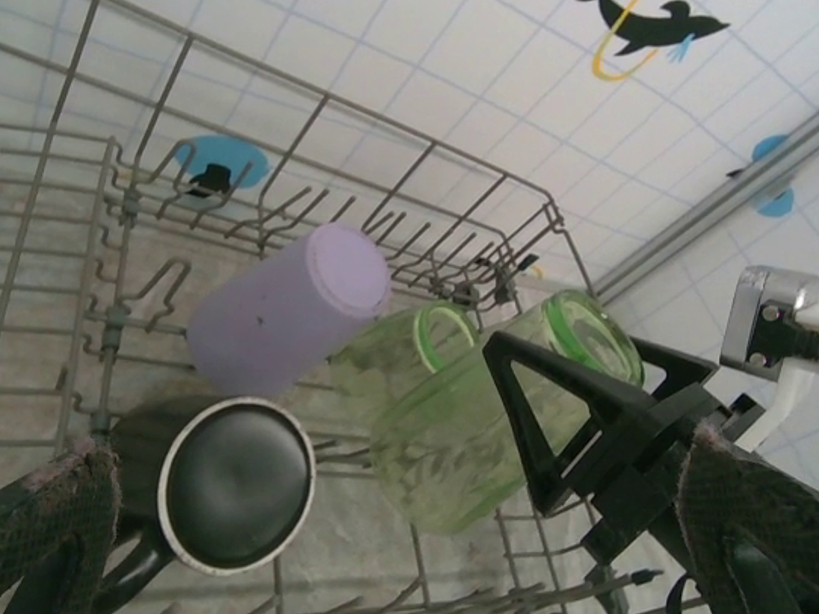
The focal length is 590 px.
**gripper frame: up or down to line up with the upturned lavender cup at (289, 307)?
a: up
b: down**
b

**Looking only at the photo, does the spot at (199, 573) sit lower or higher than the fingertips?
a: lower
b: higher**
a

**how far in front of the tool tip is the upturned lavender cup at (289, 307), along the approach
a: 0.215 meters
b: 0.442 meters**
a

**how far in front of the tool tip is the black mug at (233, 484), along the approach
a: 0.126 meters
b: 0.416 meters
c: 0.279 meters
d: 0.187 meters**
a

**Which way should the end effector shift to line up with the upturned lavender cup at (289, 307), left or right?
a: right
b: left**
b

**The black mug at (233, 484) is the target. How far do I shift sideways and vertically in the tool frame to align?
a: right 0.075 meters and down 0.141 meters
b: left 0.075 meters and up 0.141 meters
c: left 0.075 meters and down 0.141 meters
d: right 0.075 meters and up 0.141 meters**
c

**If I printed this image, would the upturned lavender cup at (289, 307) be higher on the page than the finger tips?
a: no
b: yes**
b

